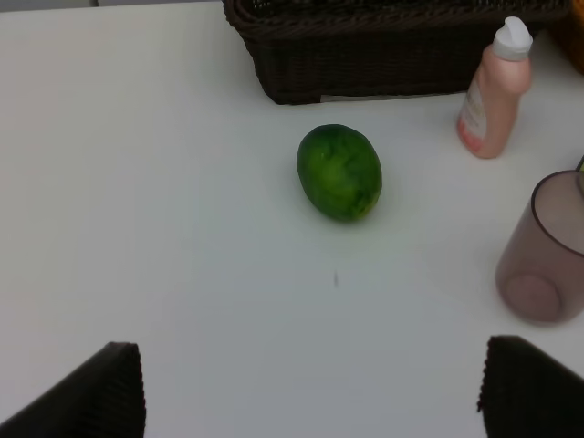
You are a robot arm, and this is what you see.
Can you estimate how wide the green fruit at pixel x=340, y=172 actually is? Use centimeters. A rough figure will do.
6 centimeters.
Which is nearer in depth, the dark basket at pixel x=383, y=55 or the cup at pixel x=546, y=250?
The cup.
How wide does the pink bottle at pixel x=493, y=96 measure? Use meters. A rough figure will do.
0.04 meters.
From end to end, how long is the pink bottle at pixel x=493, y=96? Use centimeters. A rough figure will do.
12 centimeters.
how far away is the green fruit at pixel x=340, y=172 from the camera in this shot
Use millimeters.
420 millimeters.
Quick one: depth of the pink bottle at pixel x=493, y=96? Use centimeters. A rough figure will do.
44 centimeters.
